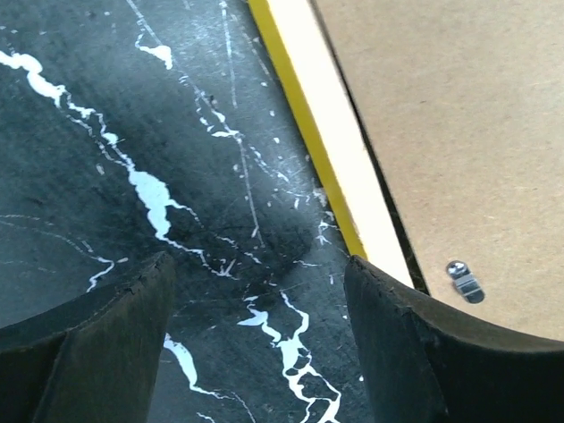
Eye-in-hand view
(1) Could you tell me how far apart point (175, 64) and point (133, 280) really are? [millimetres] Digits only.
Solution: 78
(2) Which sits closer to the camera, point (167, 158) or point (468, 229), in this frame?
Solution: point (167, 158)
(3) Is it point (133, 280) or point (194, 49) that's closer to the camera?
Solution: point (133, 280)
